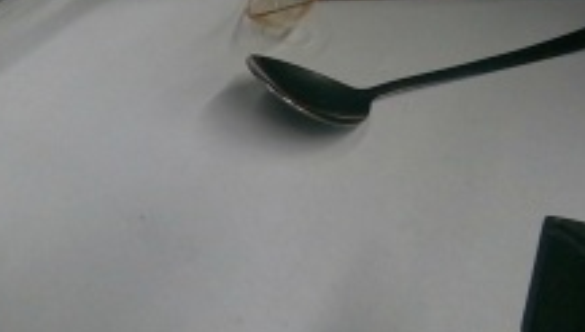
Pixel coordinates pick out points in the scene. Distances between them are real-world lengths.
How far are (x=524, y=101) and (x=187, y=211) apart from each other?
0.141 meters

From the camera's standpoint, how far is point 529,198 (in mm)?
202

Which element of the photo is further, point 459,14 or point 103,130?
point 459,14

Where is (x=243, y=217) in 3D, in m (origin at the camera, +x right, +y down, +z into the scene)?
(-0.014, 0.015, 0.169)

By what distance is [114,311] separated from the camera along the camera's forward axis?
0.139 metres

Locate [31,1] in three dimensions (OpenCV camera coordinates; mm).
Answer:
(-99, -63, 213)

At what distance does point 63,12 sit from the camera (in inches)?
8.40

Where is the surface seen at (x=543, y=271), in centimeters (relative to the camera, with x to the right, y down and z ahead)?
(3.4, 1.5, 8.6)

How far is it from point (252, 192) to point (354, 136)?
46 mm

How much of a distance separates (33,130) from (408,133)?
0.124m

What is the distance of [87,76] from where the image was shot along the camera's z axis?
193 millimetres

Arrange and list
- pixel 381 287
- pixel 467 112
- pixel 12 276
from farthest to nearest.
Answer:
1. pixel 467 112
2. pixel 381 287
3. pixel 12 276

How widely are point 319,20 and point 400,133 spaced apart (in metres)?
0.065

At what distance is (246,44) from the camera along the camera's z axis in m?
0.224

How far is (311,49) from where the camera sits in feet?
0.758

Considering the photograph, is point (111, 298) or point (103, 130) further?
point (103, 130)

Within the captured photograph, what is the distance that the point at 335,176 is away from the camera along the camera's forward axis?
18.9 centimetres

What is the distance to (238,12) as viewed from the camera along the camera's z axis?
237 mm

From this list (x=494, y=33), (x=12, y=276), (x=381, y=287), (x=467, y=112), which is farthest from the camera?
(x=494, y=33)

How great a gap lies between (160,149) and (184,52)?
0.050 meters

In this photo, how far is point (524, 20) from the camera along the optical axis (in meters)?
0.279

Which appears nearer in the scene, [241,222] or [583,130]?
[241,222]

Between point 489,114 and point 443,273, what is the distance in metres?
0.078
